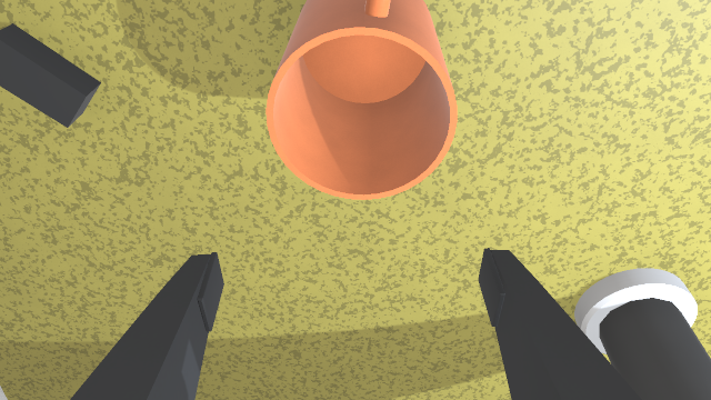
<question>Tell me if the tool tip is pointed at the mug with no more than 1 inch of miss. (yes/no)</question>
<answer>No.</answer>
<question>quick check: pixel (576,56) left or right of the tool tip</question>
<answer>Right.</answer>
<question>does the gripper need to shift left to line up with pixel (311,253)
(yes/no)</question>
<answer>Yes.</answer>
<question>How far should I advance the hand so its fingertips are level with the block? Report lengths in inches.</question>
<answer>7.4 inches.</answer>
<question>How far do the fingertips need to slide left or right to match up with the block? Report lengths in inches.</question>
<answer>Left: 7.1 inches.</answer>
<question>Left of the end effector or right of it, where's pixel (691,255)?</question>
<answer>Right.</answer>
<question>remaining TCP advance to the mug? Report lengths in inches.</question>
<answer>7.7 inches.</answer>
